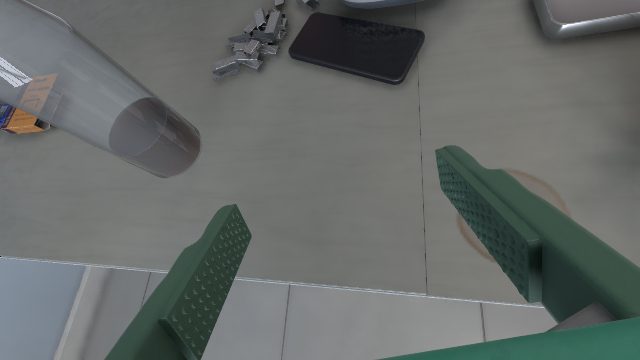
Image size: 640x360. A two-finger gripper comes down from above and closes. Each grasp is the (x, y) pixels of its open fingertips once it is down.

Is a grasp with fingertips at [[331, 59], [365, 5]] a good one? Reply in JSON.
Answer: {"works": false, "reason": "finger_hits_object"}

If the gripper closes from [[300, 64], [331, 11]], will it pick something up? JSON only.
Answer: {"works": false, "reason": "off_balance"}

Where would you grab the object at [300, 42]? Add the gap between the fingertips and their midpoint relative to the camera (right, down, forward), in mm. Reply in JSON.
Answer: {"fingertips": [[334, 77], [369, 19]], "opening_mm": 90, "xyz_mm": [38, -156, 337]}

